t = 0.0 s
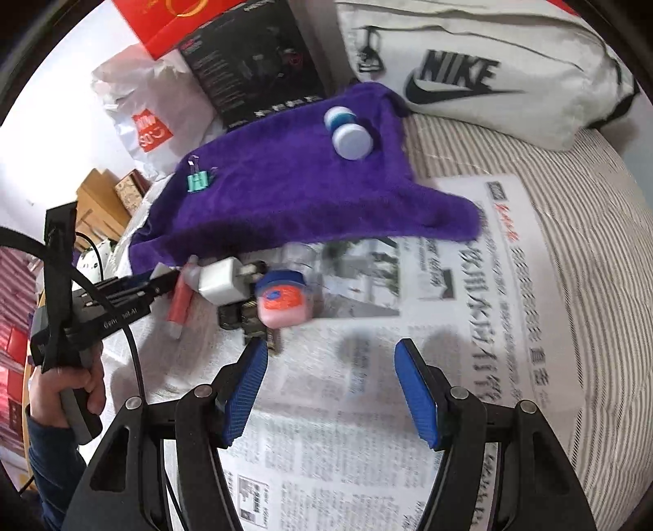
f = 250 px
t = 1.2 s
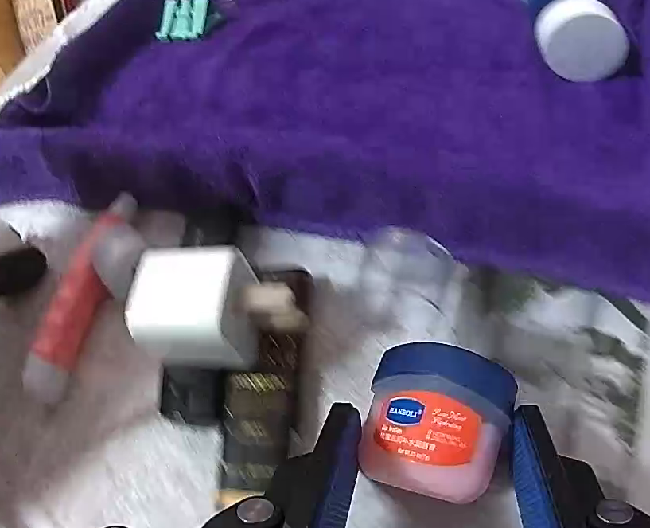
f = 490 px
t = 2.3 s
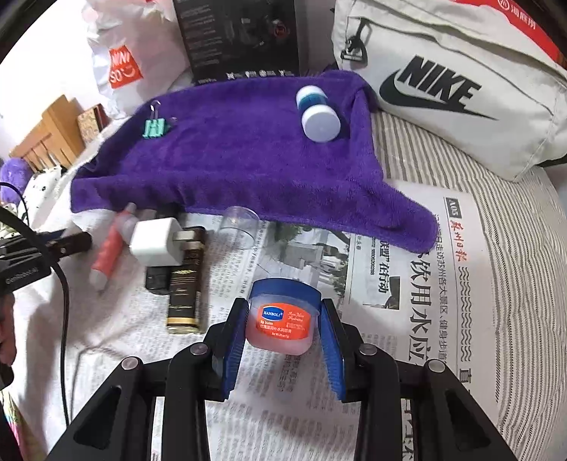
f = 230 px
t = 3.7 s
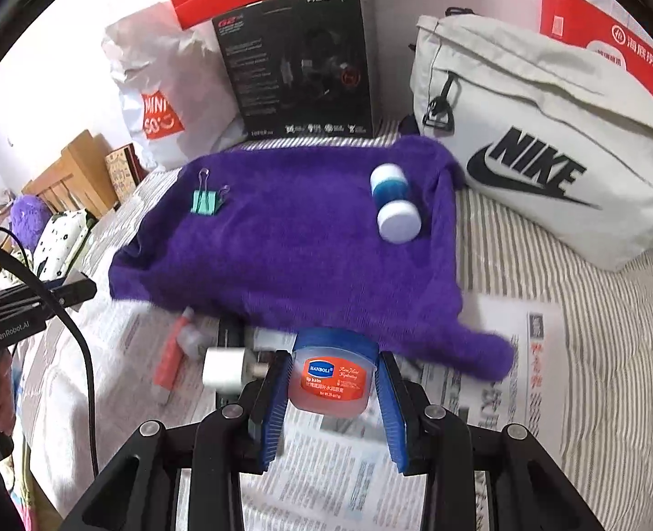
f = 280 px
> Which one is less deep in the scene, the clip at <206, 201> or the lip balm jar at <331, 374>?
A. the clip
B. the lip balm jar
B
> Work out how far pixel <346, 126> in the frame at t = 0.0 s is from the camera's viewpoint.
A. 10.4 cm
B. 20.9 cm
B
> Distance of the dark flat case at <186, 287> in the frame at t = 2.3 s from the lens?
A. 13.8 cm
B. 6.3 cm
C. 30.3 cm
A
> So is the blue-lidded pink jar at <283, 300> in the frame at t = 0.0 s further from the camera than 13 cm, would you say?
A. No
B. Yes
B
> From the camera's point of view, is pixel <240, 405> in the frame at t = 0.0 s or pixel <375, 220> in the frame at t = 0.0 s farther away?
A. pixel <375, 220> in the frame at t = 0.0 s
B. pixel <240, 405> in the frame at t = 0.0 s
A
